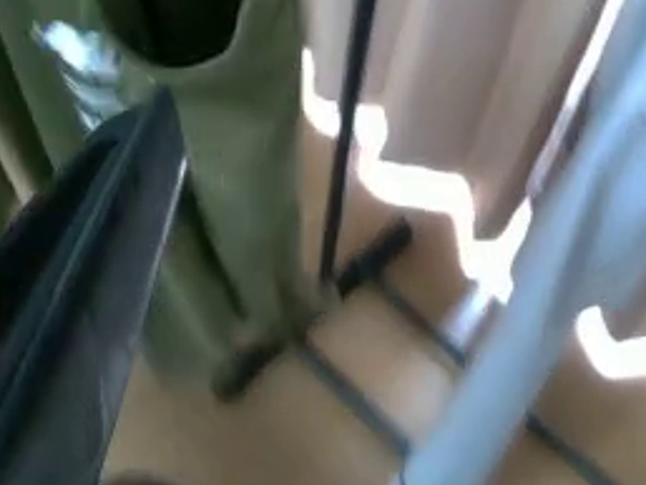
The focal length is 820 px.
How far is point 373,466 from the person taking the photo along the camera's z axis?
110.6 cm

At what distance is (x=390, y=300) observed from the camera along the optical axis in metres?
1.159

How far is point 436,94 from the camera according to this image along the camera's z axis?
985 mm

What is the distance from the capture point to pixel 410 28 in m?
0.904

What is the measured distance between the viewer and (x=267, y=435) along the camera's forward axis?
1.141m

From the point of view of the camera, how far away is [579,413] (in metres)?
1.072
